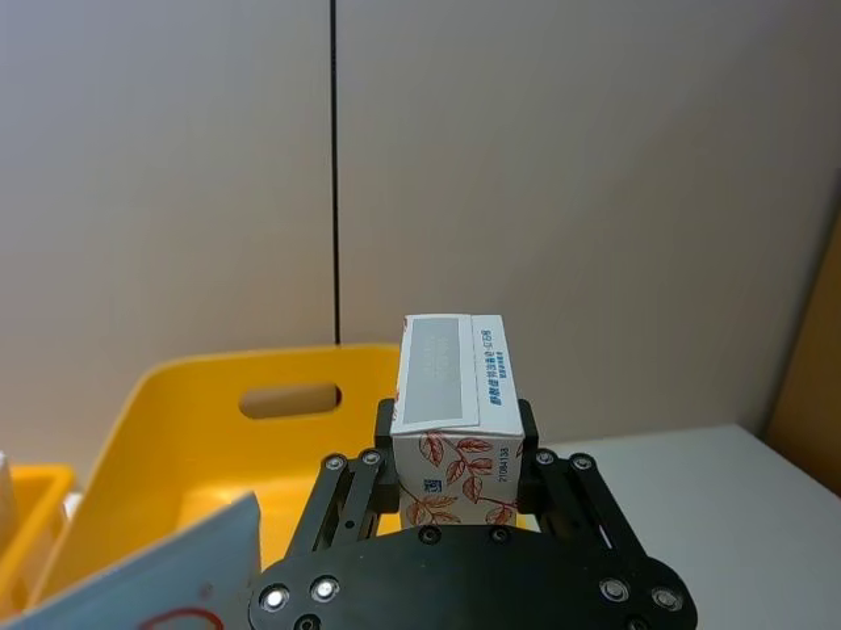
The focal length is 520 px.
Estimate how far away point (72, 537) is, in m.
0.225
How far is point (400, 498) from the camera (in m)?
0.152
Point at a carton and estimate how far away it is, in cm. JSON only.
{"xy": [456, 425], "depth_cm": 14.3}
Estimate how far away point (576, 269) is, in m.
0.437
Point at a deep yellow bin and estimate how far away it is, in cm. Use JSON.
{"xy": [181, 453], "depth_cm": 38.9}
